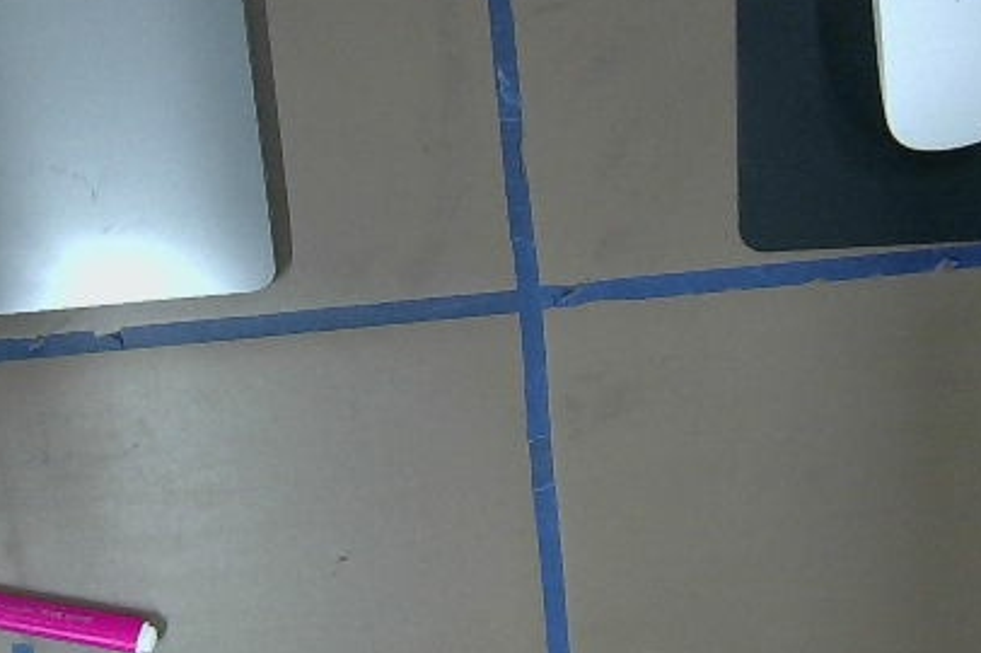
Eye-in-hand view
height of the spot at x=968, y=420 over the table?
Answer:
0.0 centimetres
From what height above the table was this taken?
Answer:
48.0 centimetres
